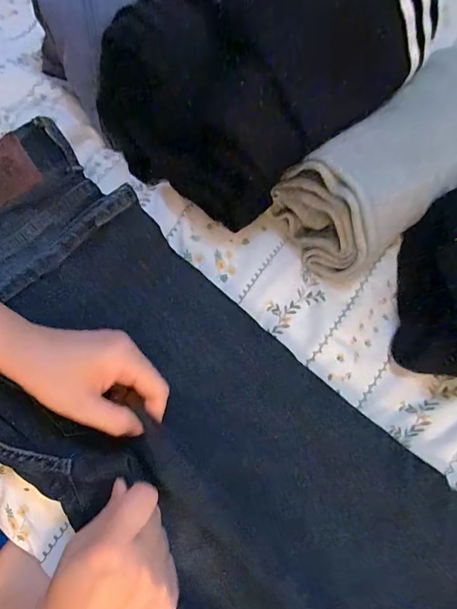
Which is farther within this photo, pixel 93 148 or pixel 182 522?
pixel 93 148

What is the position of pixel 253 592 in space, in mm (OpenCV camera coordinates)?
(22, 215, 259)

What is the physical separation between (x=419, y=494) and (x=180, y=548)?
0.193 meters

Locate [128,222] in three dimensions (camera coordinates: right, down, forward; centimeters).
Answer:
(-9.0, -6.5, 36.5)

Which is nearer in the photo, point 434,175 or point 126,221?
point 126,221

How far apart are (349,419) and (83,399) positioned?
0.225 m

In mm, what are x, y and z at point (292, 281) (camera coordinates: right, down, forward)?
(57, -13, 434)

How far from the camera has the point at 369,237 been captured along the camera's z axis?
404 millimetres

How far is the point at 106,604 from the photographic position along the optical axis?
0.611 ft

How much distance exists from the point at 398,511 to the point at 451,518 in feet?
0.129

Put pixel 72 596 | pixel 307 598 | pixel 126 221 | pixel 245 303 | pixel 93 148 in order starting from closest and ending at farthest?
pixel 72 596 < pixel 307 598 < pixel 126 221 < pixel 245 303 < pixel 93 148

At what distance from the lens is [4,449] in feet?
0.768

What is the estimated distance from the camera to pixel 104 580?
18.9 cm

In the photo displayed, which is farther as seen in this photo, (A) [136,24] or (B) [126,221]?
(A) [136,24]

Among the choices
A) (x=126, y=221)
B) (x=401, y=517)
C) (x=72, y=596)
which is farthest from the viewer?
(x=126, y=221)

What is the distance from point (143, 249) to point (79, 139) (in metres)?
0.174

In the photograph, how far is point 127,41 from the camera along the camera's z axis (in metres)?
0.429

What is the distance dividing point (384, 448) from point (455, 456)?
78mm

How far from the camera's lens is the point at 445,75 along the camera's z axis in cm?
49.4

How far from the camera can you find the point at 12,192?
359 mm

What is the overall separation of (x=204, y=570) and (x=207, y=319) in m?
0.211

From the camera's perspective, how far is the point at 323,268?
443mm

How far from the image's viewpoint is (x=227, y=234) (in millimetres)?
443
